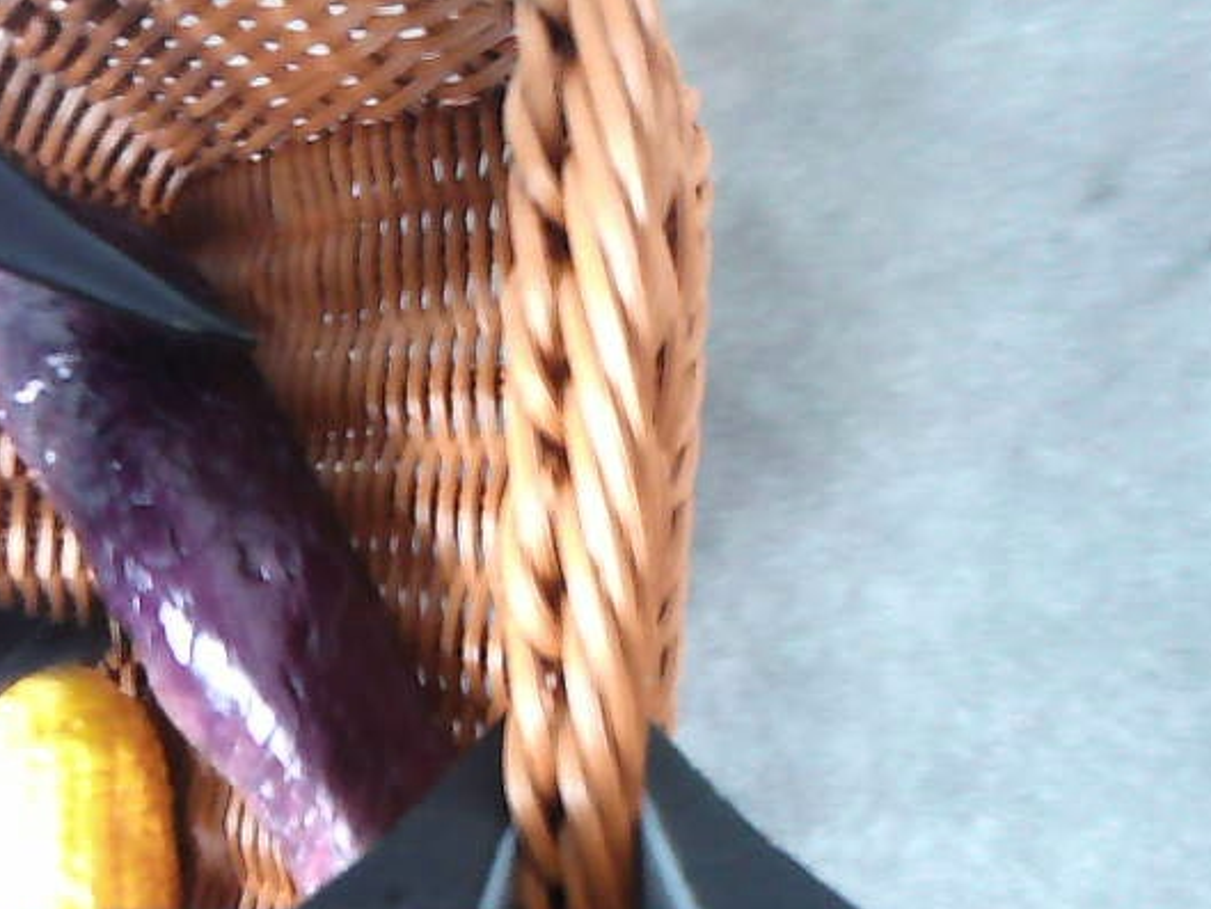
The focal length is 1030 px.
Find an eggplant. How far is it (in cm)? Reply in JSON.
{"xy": [227, 575], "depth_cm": 18.5}
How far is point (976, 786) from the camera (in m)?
0.20
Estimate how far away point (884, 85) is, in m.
0.22
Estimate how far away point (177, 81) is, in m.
0.21
